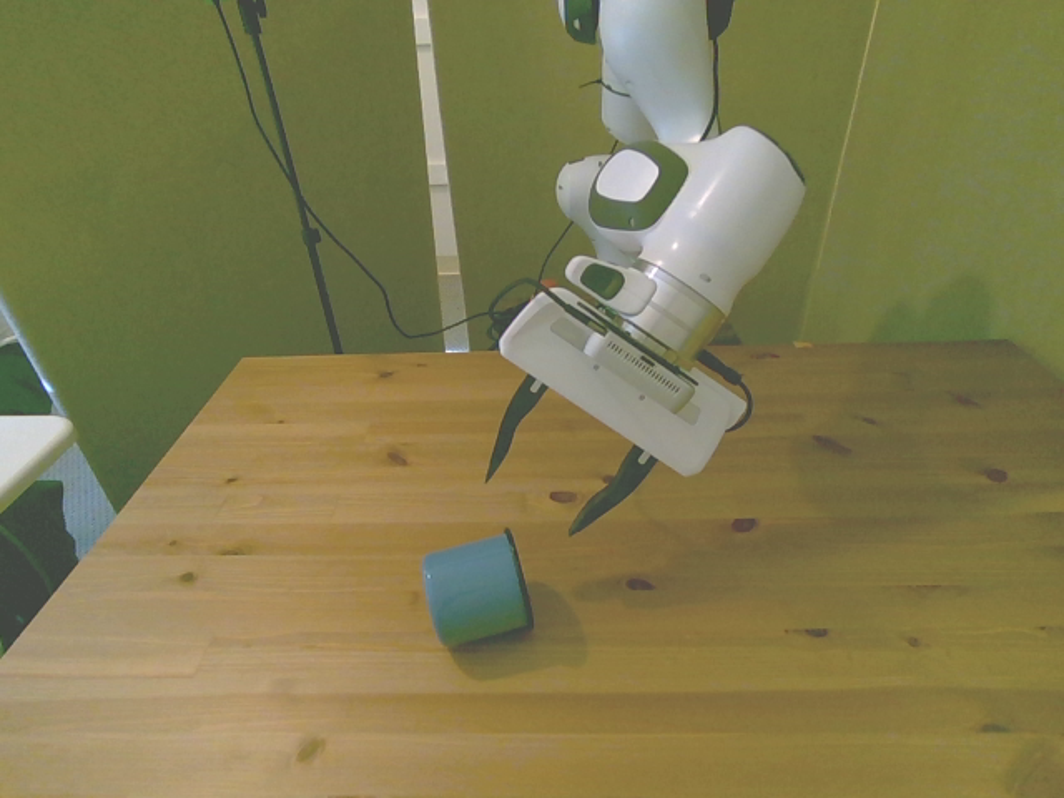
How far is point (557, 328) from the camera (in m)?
0.529
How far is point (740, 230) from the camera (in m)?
0.482
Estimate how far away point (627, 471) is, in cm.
54.9
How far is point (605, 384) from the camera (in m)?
0.532
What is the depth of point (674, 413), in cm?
53.3
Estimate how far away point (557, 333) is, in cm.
52.7
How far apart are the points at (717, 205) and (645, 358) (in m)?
0.124
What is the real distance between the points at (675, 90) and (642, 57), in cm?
4.6
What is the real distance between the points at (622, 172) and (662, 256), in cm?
9.5
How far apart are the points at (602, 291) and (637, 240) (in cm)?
6.8
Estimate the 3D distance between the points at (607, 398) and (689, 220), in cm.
15.0
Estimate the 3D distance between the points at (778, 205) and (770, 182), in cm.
1.8
